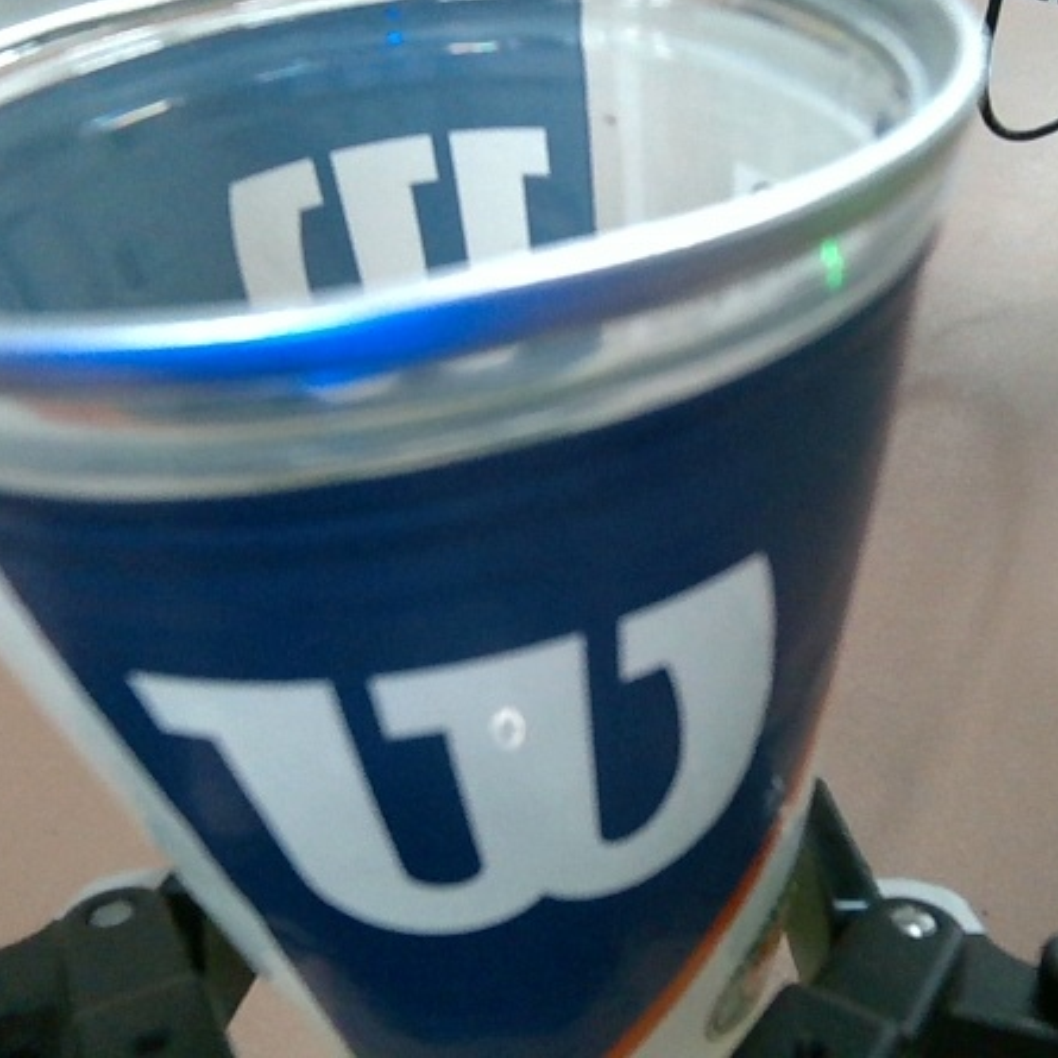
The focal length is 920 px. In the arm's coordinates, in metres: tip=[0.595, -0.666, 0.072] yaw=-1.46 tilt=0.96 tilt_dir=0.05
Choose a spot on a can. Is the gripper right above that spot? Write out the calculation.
Can: pixel (476, 628)
Going straight down, the gripper lands at: (532, 1013)
Offset right in the image ≈ -0.008 m
Offset up in the image ≈ -0.032 m (measured parallel to the ground, though from here the point appears above the landing spot)
Image right, in the arm's axes = (cos(yaw), sin(yaw)) = (cos(-1.46), sin(-1.46)) = (0.111, -0.994)
Image up, in the arm's axes = (-sin(yaw), cos(yaw)) = (0.994, 0.111)
Move = offset right × image right + offset up × image up = -0.008 × (0.111, -0.994) + (-0.032) × (0.994, 0.111) = (-0.033, 0.004) m
New position = tip + move = (0.595, -0.666) + (-0.033, 0.004) = (0.562, -0.662) m
Distance to move = √((-0.033)² + 0.004²) = 0.033 m
Lined up (within 0.02 m)? 0.033 ≥ 0.02, so no
